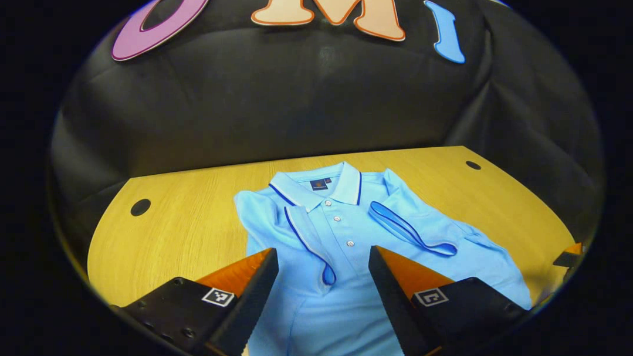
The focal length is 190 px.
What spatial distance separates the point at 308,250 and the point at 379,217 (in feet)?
0.34

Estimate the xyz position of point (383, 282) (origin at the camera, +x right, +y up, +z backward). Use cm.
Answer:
(4.5, -8.0, -10.3)

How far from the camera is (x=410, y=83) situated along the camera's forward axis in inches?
13.68

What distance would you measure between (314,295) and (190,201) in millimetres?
257

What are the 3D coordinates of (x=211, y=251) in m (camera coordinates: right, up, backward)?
(-0.125, -0.099, -0.182)

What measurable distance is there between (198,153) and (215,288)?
34.5 cm

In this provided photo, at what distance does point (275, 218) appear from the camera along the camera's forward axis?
0.23 metres

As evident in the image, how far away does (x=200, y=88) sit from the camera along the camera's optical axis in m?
0.25

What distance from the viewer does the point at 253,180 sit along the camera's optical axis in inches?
13.28

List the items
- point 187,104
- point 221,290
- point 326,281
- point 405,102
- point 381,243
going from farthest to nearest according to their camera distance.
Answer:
point 405,102, point 187,104, point 381,243, point 326,281, point 221,290

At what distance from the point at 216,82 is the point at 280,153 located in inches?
8.38

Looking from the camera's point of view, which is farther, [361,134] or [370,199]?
[361,134]

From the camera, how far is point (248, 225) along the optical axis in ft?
0.71

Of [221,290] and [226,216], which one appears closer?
[221,290]

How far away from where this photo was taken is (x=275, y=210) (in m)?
0.24

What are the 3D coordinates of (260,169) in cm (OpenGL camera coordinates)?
(-11.6, 2.0, -37.5)

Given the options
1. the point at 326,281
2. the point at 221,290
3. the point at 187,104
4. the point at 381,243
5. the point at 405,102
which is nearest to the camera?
the point at 221,290

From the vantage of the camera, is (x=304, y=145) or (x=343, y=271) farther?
(x=304, y=145)

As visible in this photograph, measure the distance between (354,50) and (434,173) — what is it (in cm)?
32.8

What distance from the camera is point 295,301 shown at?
13.9 centimetres

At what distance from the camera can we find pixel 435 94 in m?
0.38

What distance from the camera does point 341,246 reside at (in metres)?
0.20

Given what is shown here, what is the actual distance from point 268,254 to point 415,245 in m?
0.17
